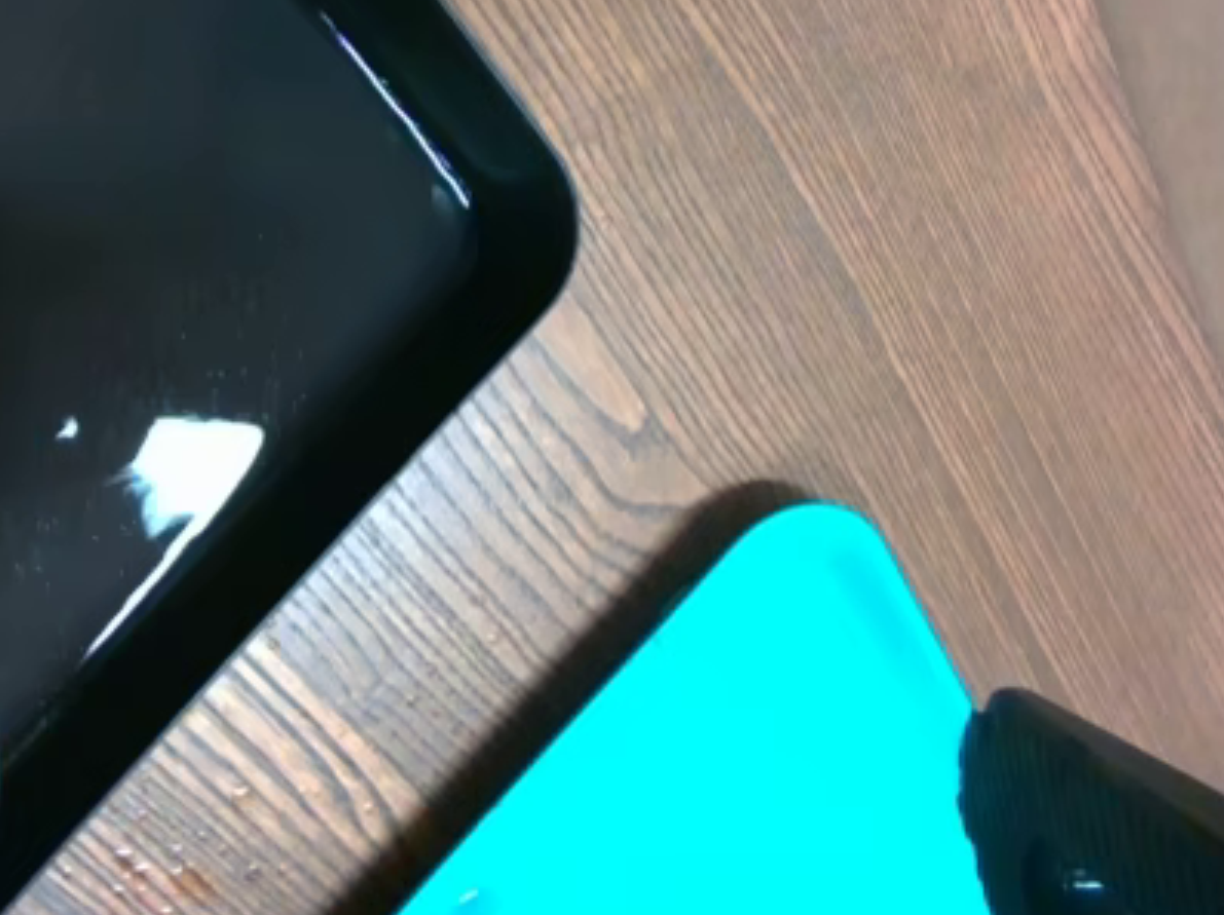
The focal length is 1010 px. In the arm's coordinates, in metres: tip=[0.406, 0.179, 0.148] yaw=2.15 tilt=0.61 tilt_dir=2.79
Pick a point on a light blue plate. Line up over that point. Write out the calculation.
Light blue plate: at (735, 802)
Where the gripper would land: (149, 464)
Gap right in the picture ~ 0.186 m
Gap up in the picture ~ -0.132 m
Picture right, in the arm's axes = (cos(yaw), sin(yaw)) = (cos(2.15), sin(2.15)) = (-0.547, 0.837)
Picture up, in the arm's axes = (-sin(yaw), cos(yaw)) = (-0.837, -0.547)
Move = gap right * picture right + gap up * picture up = 0.186 * (-0.547, 0.837) + (-0.132) * (-0.837, -0.547) = (0.009, 0.228) m
Target = tip + move = (0.406, 0.179) + (0.009, 0.228) = (0.415, 0.407) m
Length of the move = sqrt(0.009**2 + 0.228**2) = 0.228 m
Lined up before the move (within 0.02 m)? 0.228 >= 0.02, so no
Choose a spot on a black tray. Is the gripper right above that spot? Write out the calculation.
Black tray: at (90, 23)
Where the gripper would land: (149, 464)
Gap right in the picture ~ -0.011 m
Gap up in the picture ~ 0.095 m
Picture right, in the arm's axes = (cos(yaw), sin(yaw)) = (cos(2.15), sin(2.15)) = (-0.547, 0.837)
Picture up, in the arm's axes = (-sin(yaw), cos(yaw)) = (-0.837, -0.547)
Move = gap right * picture right + gap up * picture up = -0.011 * (-0.547, 0.837) + 0.095 * (-0.837, -0.547) = (-0.073, -0.061) m
Target = tip + move = (0.406, 0.179) + (-0.073, -0.061) = (0.333, 0.118) m
Length of the move = sqrt((-0.073)**2 + (-0.061)**2) = 0.095 m
Lined up (within 0.02 m)? 0.095 >= 0.02, so no
